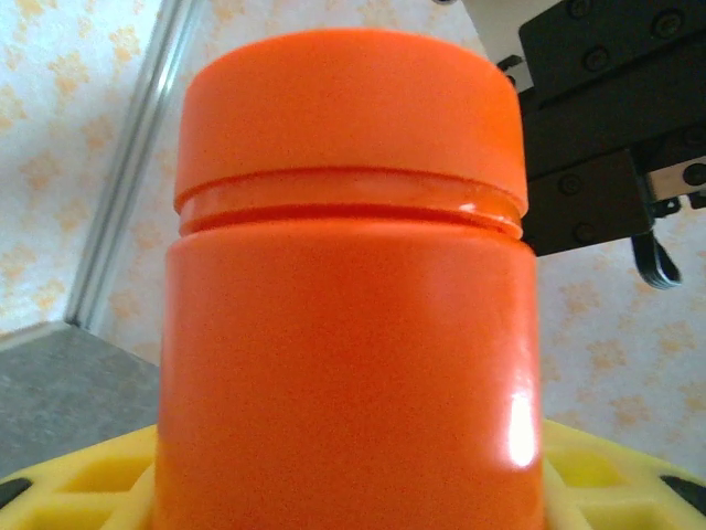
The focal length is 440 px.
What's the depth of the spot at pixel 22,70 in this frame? 46.0 centimetres.
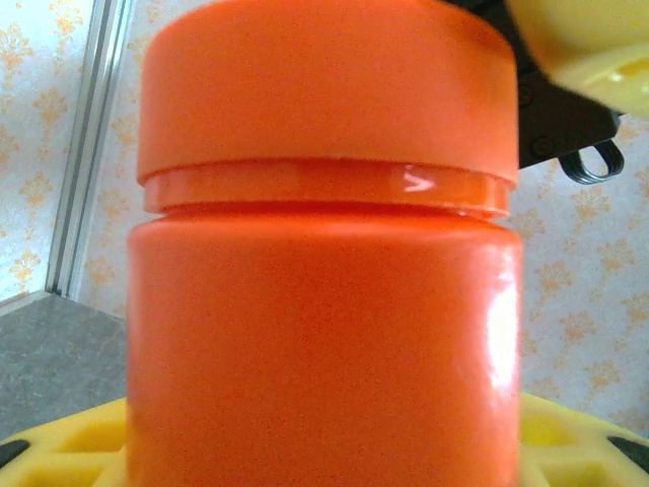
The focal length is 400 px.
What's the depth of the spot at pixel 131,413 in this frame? 5.9 centimetres.
